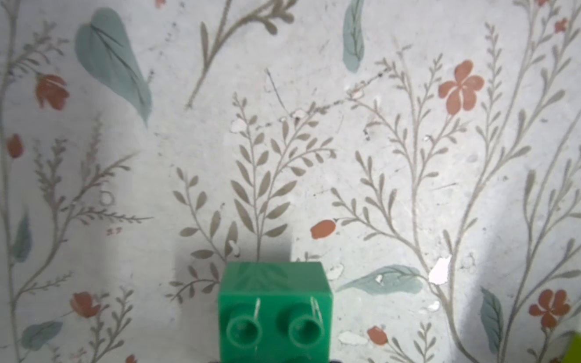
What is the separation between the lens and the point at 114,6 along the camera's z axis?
0.090 metres

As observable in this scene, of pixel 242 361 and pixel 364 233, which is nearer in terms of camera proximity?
pixel 242 361

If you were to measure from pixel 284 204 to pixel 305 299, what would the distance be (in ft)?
0.115

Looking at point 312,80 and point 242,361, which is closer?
point 242,361

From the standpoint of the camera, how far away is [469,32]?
3.61 inches

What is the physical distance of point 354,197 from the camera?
100 mm

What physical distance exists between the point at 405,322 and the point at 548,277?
0.170 feet

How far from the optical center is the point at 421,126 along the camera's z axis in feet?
0.315

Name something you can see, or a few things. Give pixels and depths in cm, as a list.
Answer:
- dark green long brick (274,346): 7.3 cm

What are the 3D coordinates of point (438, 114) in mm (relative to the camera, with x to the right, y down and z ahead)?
(46, -19, 95)

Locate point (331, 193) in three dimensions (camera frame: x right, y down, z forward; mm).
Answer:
(14, 4, 100)

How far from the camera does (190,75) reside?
0.306ft

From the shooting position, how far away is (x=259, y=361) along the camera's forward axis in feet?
0.239

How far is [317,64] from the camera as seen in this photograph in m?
0.093

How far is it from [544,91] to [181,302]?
13.7cm

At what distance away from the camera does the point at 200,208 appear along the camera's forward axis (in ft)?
0.330

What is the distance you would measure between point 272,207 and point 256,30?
0.051m
